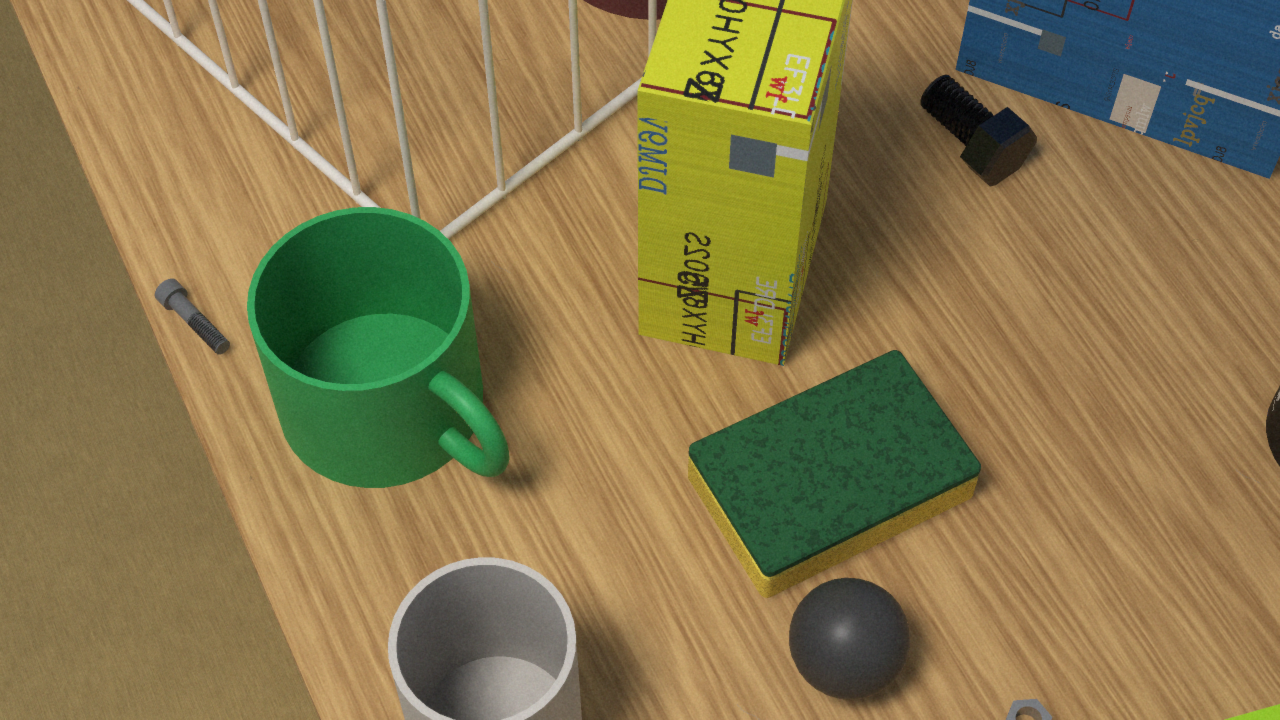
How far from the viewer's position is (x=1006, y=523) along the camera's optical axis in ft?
2.670

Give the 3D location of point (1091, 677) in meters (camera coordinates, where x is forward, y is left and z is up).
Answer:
(0.777, -0.180, -0.126)

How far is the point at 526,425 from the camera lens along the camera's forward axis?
839 millimetres

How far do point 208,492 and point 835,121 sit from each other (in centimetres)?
94.6

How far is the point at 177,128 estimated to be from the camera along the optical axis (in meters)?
0.927

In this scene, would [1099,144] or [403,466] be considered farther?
[1099,144]

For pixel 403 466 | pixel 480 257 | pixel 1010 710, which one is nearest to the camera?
pixel 1010 710

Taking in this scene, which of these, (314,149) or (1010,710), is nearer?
(1010,710)

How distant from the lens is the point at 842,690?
74.5 cm

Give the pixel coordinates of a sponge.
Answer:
[832, 472]

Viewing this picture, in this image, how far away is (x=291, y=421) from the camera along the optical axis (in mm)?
800

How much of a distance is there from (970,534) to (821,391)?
8.6 cm

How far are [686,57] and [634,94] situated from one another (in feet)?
0.665

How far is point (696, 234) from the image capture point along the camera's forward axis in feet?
2.589

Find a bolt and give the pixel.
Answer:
[980, 130]

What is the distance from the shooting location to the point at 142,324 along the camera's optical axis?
1.740 meters

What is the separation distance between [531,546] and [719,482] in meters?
0.083

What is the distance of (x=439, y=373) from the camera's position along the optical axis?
773 millimetres

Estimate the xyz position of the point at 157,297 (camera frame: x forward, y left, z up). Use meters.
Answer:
(0.865, 0.214, 0.028)
